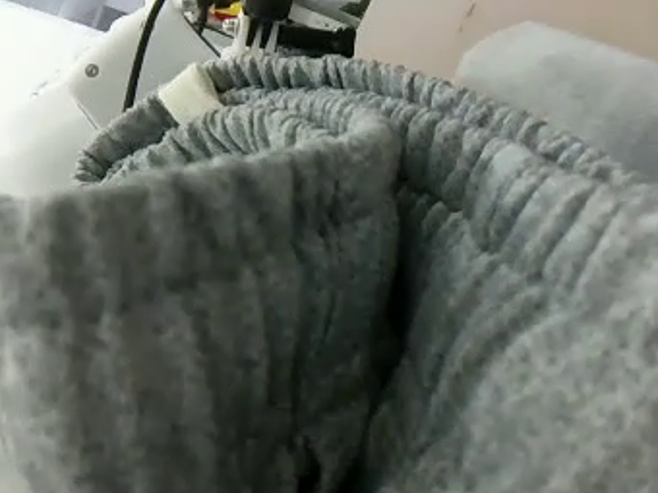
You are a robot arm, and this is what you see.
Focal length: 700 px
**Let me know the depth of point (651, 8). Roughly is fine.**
The depth is 220 mm.

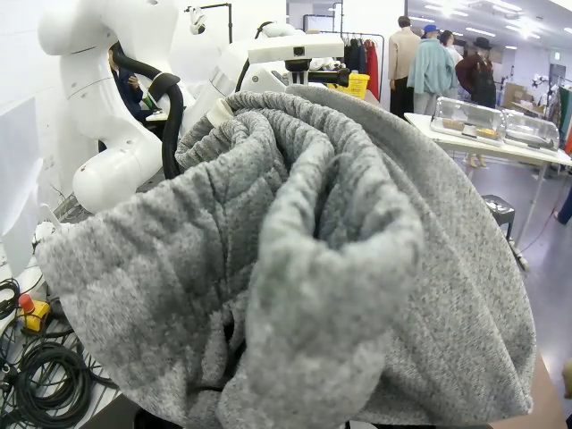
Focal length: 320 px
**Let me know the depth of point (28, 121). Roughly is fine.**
The depth is 760 mm.

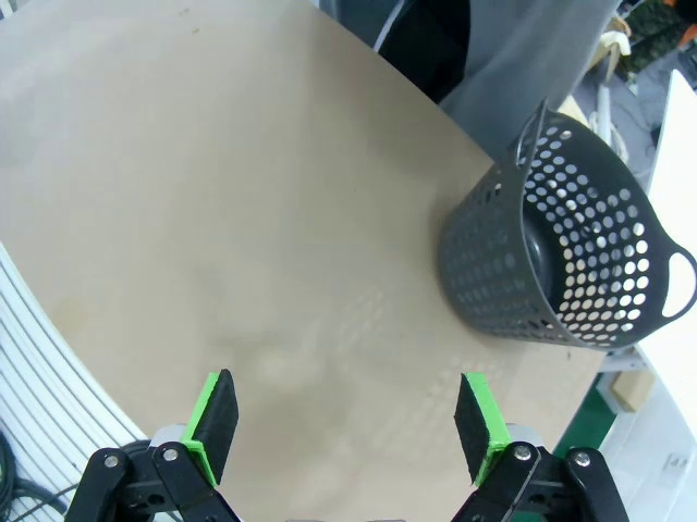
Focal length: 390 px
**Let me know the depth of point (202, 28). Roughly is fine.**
The depth is 487 mm.

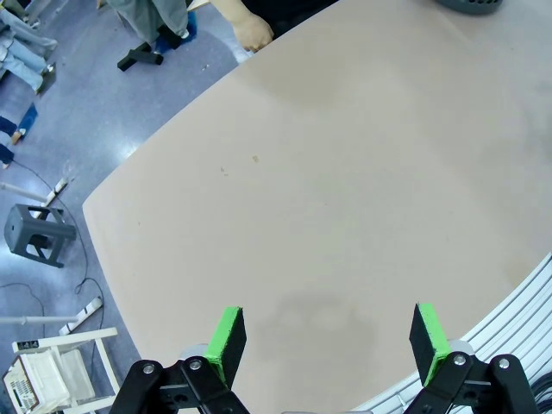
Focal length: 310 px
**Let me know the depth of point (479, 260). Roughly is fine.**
The depth is 369 mm.

